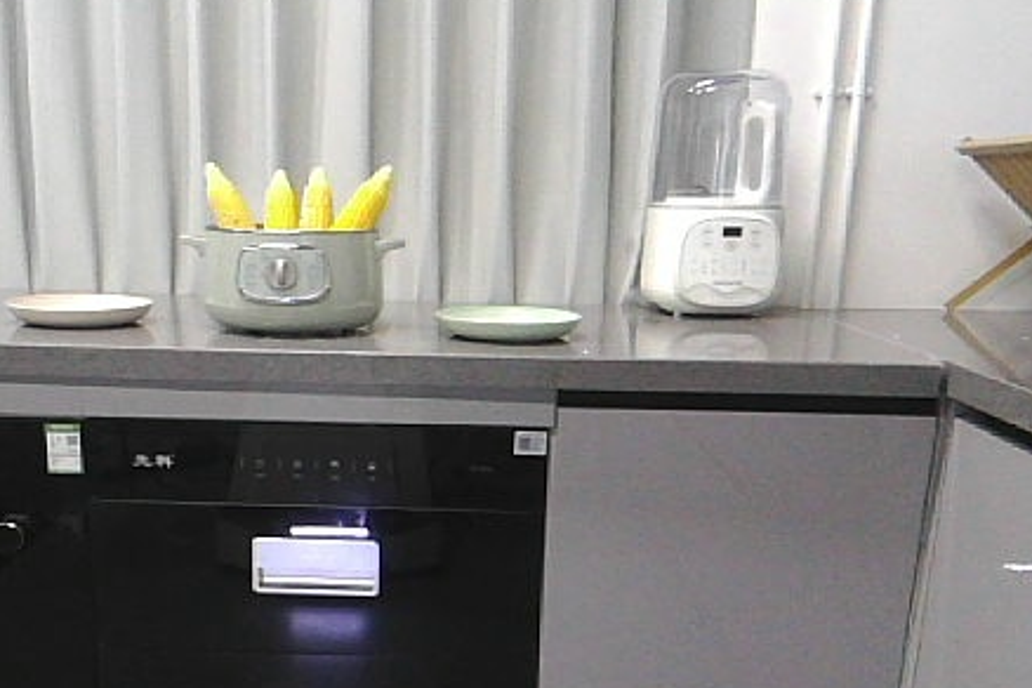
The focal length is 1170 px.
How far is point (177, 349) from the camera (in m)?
1.422
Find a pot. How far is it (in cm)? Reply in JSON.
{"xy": [274, 279], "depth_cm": 147.7}
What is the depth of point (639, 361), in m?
1.400
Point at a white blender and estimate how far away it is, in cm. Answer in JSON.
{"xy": [712, 225], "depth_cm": 175.9}
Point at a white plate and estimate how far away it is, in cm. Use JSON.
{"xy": [60, 312], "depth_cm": 154.0}
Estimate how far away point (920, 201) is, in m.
1.939
